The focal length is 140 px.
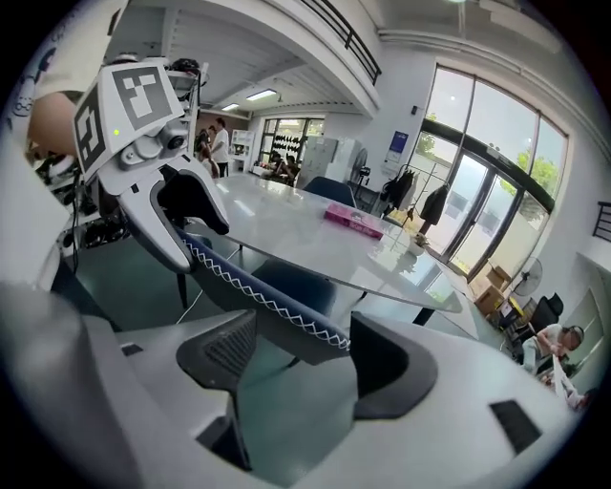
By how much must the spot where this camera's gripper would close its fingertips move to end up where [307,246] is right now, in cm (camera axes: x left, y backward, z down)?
(-1.4, -25.9, -4.2)

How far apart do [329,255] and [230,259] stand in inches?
45.16

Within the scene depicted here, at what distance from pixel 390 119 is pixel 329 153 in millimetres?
1658

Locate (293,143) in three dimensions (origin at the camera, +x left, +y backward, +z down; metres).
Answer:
(0.418, -4.624, -3.585)

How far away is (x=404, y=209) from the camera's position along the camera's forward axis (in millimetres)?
2600

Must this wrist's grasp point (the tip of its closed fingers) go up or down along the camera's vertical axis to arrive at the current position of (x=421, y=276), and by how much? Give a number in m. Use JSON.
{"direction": "down", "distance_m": 0.057}

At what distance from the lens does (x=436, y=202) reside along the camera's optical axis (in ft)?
6.92

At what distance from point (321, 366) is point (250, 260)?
1019mm

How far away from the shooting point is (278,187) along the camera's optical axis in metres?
0.82

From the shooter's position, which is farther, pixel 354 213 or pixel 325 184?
pixel 325 184

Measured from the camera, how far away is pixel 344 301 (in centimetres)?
117.3

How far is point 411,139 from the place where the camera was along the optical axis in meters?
2.25

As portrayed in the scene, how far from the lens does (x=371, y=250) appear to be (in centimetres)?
44.2

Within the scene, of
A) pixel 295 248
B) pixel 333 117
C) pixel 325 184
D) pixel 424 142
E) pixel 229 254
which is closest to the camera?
pixel 295 248

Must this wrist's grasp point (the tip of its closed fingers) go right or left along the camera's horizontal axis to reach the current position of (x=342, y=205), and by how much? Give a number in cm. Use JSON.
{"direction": "right", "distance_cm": 23.3}

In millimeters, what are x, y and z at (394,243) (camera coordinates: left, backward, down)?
(-383, -559, 1)

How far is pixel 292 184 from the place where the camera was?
12.793ft

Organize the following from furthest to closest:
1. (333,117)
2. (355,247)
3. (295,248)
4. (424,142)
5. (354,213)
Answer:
(333,117) → (424,142) → (354,213) → (355,247) → (295,248)

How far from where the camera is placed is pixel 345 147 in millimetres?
2984

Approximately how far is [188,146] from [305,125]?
4.51 meters

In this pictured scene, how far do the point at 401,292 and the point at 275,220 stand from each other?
0.41 metres

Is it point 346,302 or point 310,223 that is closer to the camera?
point 310,223

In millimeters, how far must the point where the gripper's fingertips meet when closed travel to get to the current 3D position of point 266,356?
847

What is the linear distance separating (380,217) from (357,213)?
2.87 metres

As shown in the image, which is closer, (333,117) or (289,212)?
(289,212)

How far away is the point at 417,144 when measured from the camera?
7.632ft

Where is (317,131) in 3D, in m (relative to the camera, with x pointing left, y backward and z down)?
(-0.393, -3.944, -3.566)
